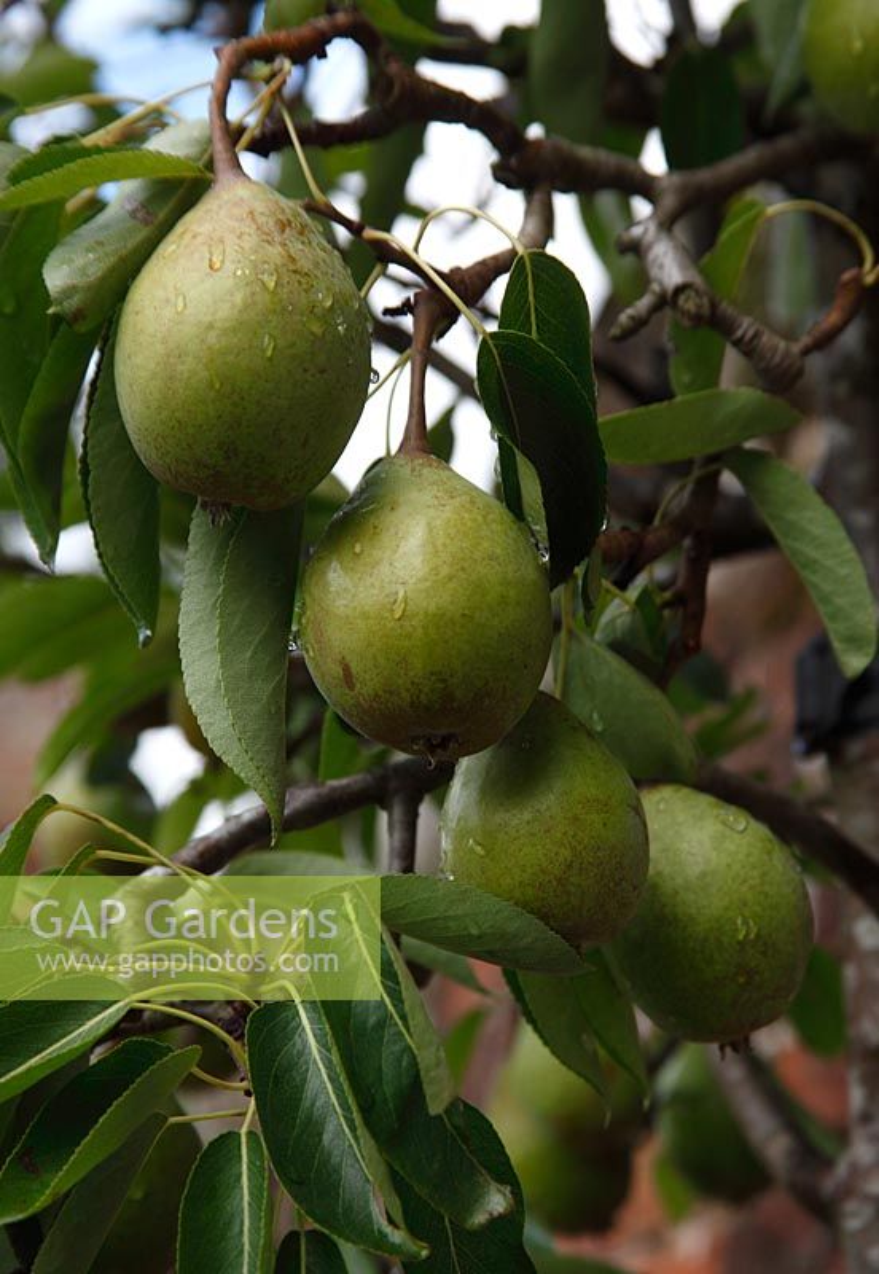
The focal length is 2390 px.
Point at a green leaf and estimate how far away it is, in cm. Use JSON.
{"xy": [241, 639], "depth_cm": 59.1}
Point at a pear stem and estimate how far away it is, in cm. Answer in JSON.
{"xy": [266, 51], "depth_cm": 62.8}
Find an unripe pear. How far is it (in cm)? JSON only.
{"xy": [242, 352], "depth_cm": 54.2}
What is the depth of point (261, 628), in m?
0.594
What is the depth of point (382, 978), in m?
0.556
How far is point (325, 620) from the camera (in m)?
0.566
